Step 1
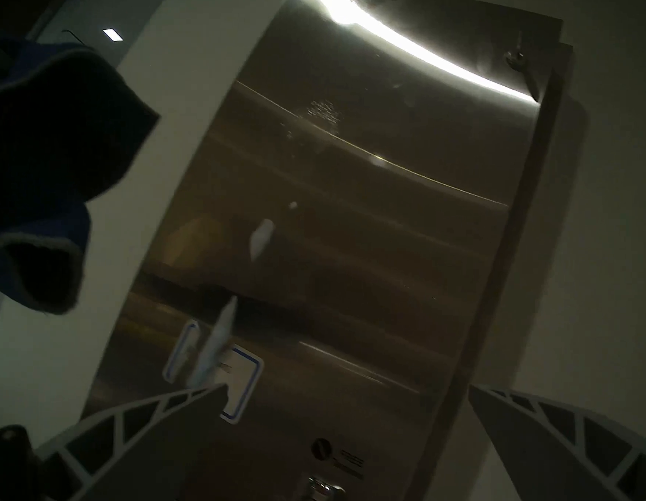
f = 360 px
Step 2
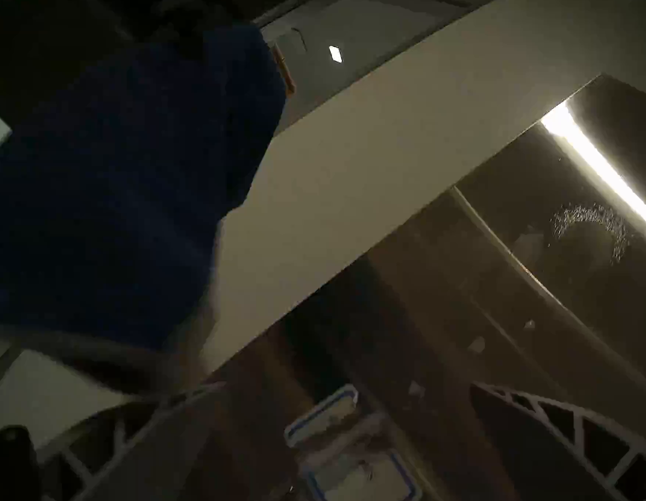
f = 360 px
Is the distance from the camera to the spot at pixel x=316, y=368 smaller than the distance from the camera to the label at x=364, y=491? no
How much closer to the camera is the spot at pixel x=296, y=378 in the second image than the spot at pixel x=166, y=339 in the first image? 0.065 m
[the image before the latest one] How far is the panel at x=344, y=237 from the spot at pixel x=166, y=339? approximately 0.185 m
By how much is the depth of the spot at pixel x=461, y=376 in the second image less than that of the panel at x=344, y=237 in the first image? 0.084 m
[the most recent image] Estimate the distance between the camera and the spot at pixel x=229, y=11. approximately 0.196 m
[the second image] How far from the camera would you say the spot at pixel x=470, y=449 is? approximately 0.187 m
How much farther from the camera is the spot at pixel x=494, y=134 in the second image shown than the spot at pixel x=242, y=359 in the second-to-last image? 0.105 m
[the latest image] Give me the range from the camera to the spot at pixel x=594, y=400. approximately 0.178 m
